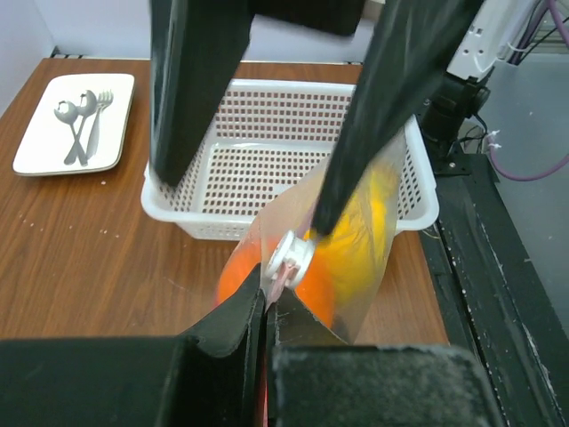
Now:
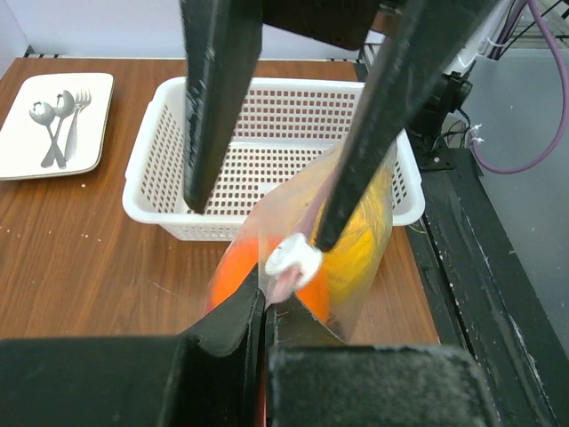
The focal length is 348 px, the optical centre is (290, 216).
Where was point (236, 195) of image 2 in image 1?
[251, 195]
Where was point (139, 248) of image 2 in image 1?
[155, 245]
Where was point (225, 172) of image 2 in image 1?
[240, 172]
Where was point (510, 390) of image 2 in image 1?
[522, 399]
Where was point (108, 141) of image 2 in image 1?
[127, 140]
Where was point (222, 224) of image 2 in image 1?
[237, 224]
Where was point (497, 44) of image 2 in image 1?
[517, 49]
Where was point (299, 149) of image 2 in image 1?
[314, 151]
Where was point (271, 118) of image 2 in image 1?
[287, 121]
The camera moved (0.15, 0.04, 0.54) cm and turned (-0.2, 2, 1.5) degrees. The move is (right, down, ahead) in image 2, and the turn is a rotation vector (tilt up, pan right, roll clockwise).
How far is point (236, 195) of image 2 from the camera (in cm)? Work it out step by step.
Match in image 1: (251, 195)
Lens distortion: small
Corrected for the turn = (251, 195) rotated by (0.2, -2, -1.5) degrees = (238, 195)
Disparity in x = 238 − 236 = 2 px, too small to triangulate
Depth ≈ 52.5 cm
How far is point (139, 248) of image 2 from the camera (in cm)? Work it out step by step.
Match in image 1: (155, 245)
Lens distortion: small
Corrected for the turn = (155, 245) rotated by (0.2, -2, -1.5) degrees = (142, 248)
Disparity in x = 142 − 139 = 3 px, too small to triangulate
Depth ≈ 46.6 cm
